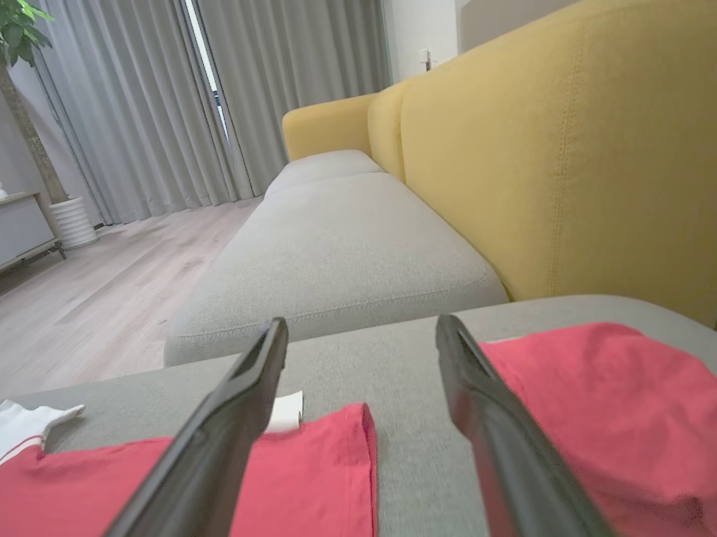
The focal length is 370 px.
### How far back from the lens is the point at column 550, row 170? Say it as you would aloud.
Forty-eight centimetres

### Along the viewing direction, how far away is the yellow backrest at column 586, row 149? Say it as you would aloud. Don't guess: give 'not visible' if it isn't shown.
Forty-five centimetres

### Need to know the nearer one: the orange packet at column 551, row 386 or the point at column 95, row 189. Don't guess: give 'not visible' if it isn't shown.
not visible

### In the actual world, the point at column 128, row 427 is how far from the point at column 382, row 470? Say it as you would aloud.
Twenty-three centimetres

